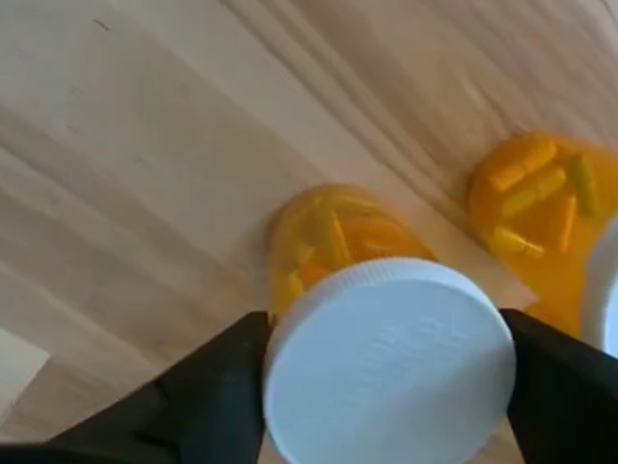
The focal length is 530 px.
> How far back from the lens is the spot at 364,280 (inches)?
3.1 inches or so.
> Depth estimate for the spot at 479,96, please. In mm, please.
Approximately 146 millimeters.
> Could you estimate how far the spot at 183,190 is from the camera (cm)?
It's 14.5 centimeters away.
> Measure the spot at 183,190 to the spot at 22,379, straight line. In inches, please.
They're about 3.0 inches apart.
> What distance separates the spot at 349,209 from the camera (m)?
I'd estimate 0.143 meters.
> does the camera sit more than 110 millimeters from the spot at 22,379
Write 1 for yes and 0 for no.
1
